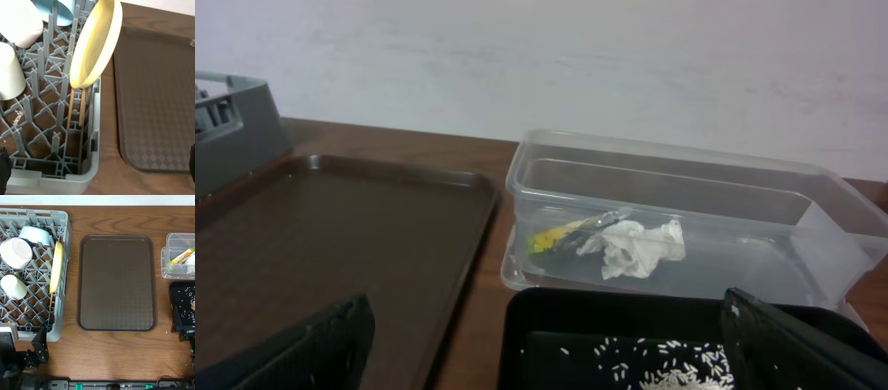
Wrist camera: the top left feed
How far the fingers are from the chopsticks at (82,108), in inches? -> 11.6
